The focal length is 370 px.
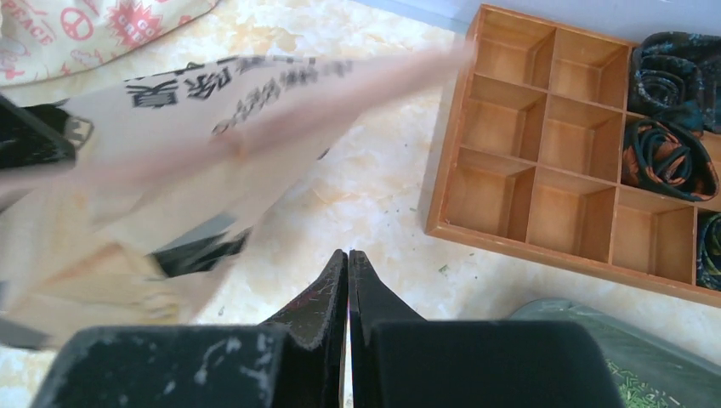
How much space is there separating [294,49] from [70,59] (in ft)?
0.776

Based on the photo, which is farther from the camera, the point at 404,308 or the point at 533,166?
the point at 533,166

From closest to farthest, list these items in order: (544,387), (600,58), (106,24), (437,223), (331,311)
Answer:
1. (544,387)
2. (331,311)
3. (437,223)
4. (106,24)
5. (600,58)

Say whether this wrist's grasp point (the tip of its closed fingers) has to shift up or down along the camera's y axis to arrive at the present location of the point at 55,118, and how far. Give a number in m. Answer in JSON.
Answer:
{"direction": "up", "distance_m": 0.060}

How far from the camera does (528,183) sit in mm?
375

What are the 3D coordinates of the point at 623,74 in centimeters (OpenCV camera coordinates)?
(29.1, -14.6, 40.2)

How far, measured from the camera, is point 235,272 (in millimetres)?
374

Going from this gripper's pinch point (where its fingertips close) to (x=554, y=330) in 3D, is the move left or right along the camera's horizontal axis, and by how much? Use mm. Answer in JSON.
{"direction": "right", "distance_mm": 22}

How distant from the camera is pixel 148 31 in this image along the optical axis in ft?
1.317

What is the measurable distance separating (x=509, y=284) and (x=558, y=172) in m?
0.126

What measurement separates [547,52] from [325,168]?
285mm

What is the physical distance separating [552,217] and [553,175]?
5.1 cm

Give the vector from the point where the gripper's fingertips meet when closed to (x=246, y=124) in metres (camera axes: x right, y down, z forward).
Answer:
(-0.044, -0.055, 0.005)

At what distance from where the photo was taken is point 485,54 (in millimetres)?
441

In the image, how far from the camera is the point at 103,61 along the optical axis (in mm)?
404

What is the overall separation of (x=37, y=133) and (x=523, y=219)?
0.369 metres

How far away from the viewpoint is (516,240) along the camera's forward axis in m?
0.372

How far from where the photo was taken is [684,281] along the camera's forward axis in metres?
0.358

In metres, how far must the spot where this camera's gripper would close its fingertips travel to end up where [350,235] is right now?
0.241

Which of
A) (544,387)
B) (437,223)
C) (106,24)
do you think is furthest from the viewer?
(106,24)

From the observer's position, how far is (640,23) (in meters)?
0.404

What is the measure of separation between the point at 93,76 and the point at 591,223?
0.572m

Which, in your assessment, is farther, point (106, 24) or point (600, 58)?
point (600, 58)

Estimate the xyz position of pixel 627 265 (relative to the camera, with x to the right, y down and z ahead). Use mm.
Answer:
(292, 65, 397)

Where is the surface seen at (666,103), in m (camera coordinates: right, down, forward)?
(0.323, -0.109, 0.384)

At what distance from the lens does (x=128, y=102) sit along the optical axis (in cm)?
16.8

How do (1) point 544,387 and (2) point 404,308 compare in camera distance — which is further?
(2) point 404,308
